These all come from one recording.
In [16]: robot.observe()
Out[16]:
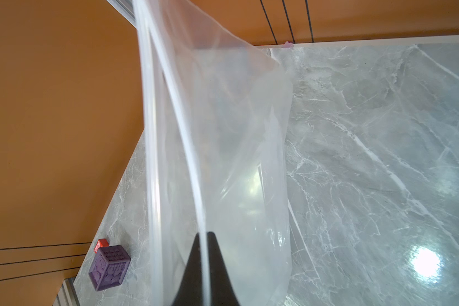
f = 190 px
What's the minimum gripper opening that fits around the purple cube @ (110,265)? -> 7.6 centimeters wide.
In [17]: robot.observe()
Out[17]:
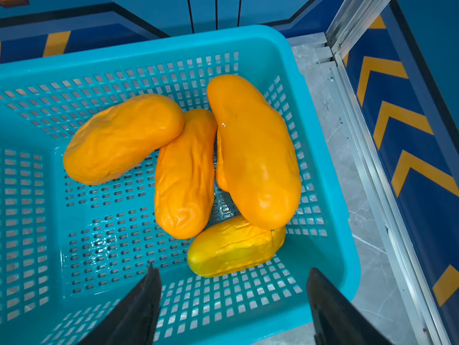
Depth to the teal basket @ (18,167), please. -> I'd say 22.0 centimeters.
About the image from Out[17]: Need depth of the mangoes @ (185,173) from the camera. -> The depth is 21.0 centimeters.
